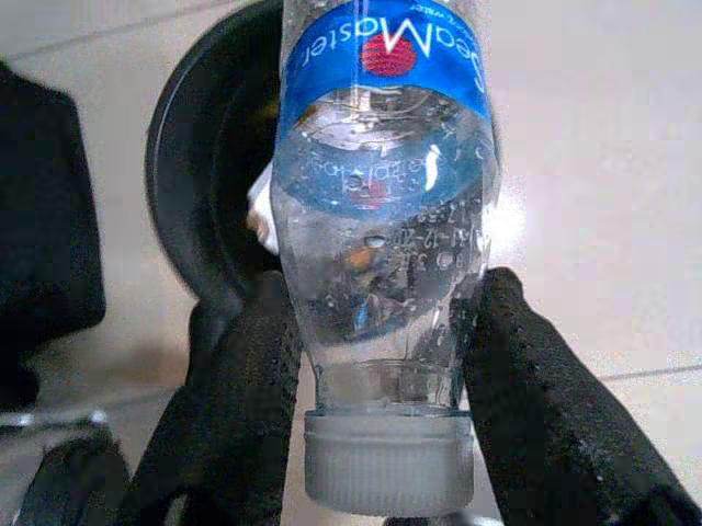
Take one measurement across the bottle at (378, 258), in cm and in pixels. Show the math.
Actual span ≈ 4.4 cm
Edges: (281, 258), (486, 258)
Span in the image = 486 − 281 = 205 px
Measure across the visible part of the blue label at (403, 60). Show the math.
Actual span ≈ 4.6 cm
Edges: (284, 71), (480, 54)
Span in the image = √((480 − 284)² + (71 − 54)²) = 197 px
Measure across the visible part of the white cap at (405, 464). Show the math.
Actual span ≈ 3.0 cm
Edges: (305, 464), (472, 464)
Span in the image = 472 − 305 = 167 px
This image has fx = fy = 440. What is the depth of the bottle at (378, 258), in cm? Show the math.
Depth = focal length × actual span / span in the image = 440 × 4.4 / 205 = 9.4 cm
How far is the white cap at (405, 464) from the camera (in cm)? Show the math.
Depth = focal length × actual span / span in the image = 440 × 3.0 / 167 = 7.9 cm
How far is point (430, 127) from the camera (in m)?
0.09
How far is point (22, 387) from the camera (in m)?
0.54
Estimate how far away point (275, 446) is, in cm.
6.7
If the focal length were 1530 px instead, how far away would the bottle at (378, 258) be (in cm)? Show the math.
Depth = focal length × actual span / span in the image = 1530 × 4.4 / 205 = 32.8 cm
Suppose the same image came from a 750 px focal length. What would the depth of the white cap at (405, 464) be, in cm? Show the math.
Depth = focal length × actual span / span in the image = 750 × 3.0 / 167 = 13.5 cm
